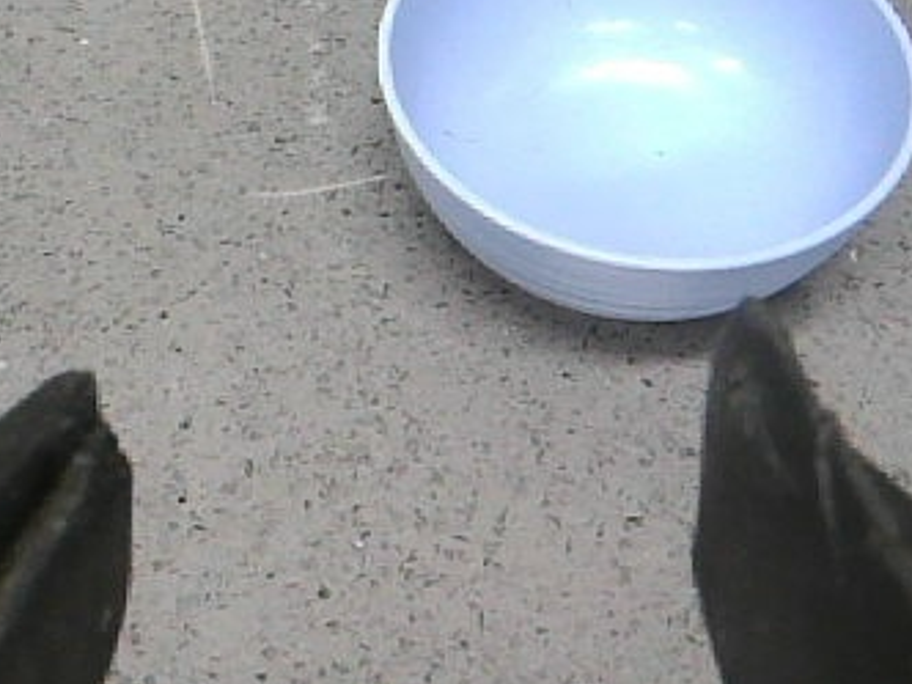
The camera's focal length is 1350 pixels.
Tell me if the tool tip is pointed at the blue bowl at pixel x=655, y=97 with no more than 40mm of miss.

No.

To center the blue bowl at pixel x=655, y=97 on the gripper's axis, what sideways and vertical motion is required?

65mm to the right; 42mm down.

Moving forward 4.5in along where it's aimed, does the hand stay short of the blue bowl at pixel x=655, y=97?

Yes.

